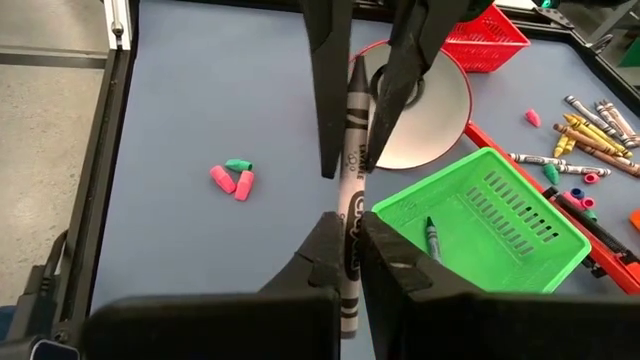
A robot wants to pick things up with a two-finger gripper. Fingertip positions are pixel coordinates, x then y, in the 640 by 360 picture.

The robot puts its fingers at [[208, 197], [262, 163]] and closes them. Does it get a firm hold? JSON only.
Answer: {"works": true}

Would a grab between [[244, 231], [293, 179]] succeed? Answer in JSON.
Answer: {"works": false, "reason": "misses"}

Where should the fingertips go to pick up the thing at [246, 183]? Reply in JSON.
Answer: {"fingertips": [[197, 179], [265, 180]]}

